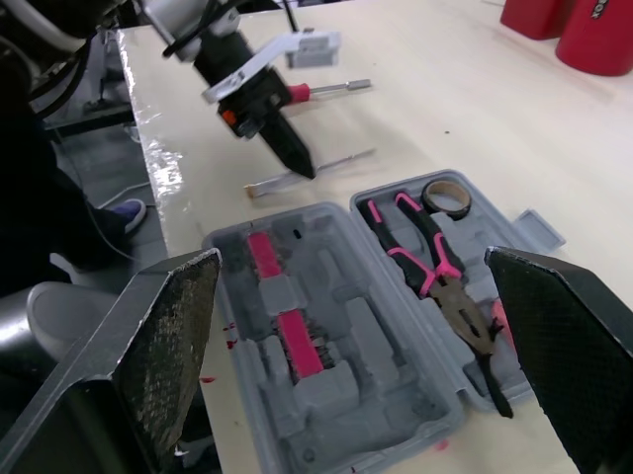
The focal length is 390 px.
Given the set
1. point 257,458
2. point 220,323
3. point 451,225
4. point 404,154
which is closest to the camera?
point 257,458

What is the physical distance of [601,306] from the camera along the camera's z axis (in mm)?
65

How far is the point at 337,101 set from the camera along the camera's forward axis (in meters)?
0.48

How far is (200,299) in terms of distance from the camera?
0.09 meters

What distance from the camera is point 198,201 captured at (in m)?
0.36

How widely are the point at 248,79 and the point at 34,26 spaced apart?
0.497ft

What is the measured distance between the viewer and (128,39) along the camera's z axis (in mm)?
599

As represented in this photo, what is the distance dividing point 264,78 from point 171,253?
161 millimetres

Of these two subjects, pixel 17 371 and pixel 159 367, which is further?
pixel 17 371

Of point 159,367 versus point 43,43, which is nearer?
point 159,367

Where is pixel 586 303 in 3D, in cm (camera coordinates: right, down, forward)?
(4.7, 1.1, 6.6)

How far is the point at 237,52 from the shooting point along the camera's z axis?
0.29 metres

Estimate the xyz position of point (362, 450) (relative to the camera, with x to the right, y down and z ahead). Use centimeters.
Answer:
(2.5, 11.8, 21.4)

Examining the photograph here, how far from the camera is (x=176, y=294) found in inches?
2.88

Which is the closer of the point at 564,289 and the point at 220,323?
the point at 564,289

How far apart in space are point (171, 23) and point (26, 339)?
0.28m

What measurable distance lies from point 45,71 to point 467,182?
14.25 inches

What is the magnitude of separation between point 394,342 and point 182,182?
256mm

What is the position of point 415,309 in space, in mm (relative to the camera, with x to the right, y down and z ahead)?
(68, 48, 265)

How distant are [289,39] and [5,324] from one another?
0.34 meters

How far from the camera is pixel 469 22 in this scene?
0.67 meters

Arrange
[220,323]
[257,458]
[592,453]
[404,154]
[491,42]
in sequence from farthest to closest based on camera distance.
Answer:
[491,42]
[404,154]
[220,323]
[257,458]
[592,453]

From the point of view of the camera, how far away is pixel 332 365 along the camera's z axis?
0.790ft
